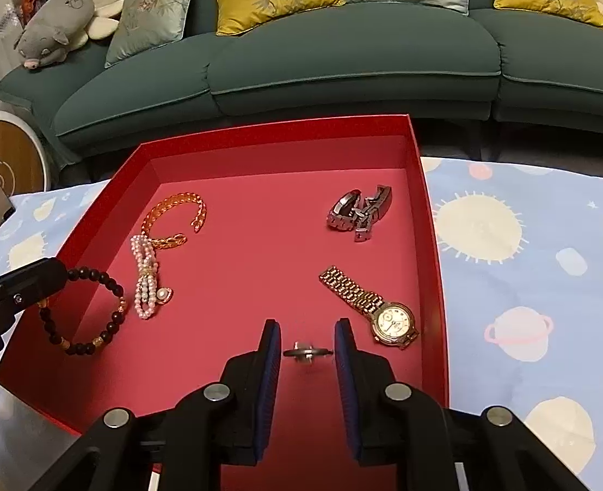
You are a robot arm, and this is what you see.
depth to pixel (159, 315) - 20.4 cm
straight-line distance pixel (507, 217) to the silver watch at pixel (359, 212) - 10.5 cm
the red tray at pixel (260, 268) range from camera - 21.7 cm
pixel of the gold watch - (370, 304)
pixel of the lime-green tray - no lime-green tray in this image
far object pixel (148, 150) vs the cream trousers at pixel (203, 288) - no cream trousers visible
